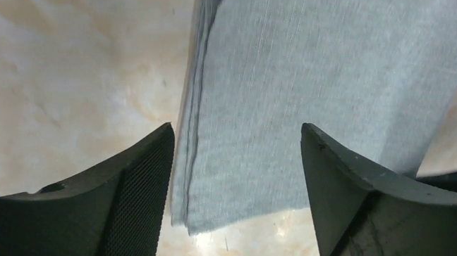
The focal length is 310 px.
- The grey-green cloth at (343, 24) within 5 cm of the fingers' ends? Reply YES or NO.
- NO
